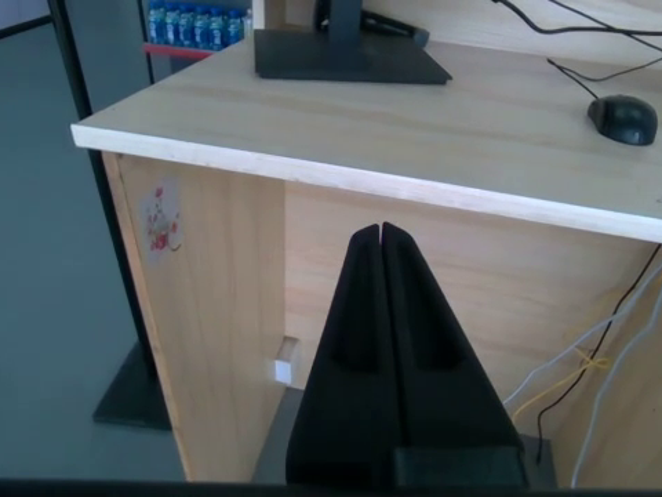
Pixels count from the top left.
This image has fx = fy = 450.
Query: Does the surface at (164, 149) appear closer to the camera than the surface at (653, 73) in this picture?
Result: yes
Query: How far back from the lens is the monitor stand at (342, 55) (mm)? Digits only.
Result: 534
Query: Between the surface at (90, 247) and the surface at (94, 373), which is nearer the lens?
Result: surface at (94, 373)
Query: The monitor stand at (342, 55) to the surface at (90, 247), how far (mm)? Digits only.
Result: 1364
